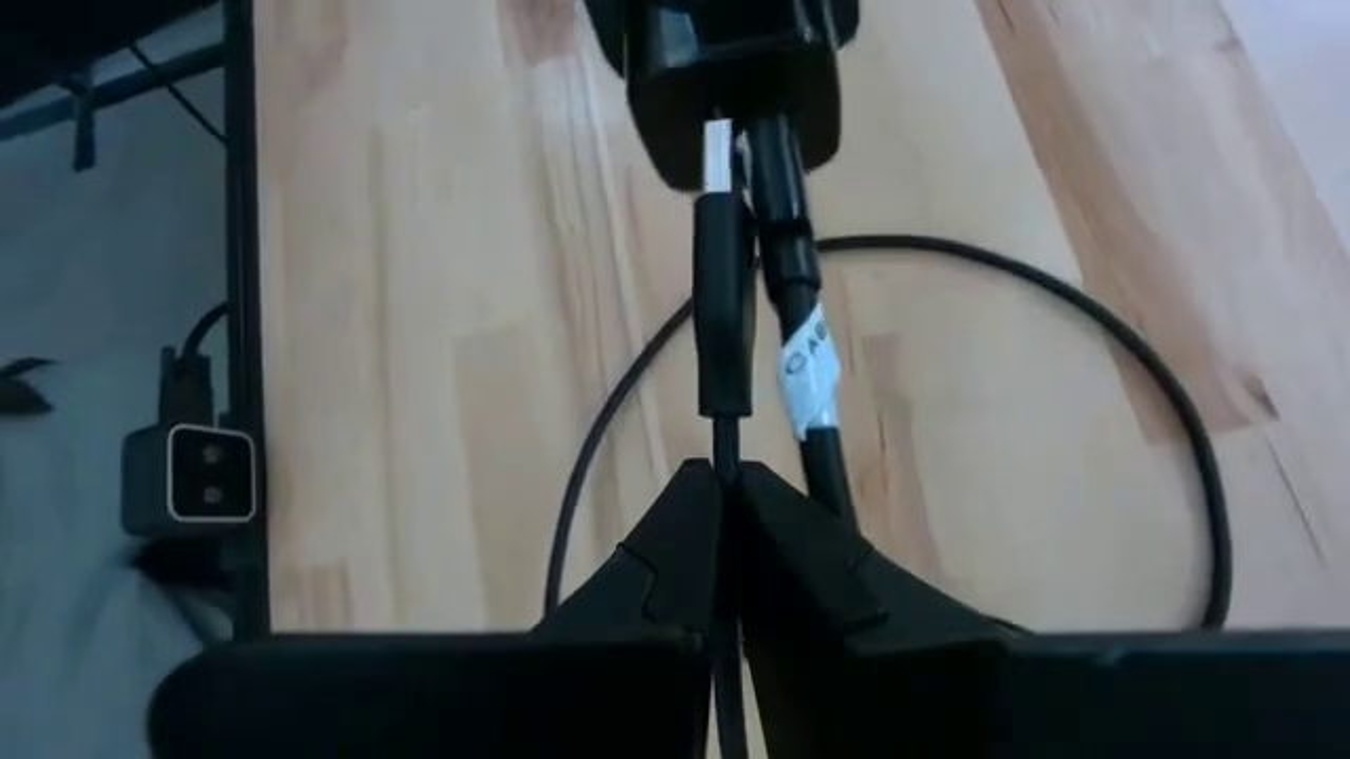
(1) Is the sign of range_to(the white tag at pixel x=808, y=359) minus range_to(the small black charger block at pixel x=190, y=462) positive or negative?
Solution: negative
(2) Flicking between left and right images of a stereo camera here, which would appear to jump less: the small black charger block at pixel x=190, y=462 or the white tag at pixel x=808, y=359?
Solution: the small black charger block
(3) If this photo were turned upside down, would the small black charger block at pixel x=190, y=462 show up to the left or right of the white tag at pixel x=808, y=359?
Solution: right
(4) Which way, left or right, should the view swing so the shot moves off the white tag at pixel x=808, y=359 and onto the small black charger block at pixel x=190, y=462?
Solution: left
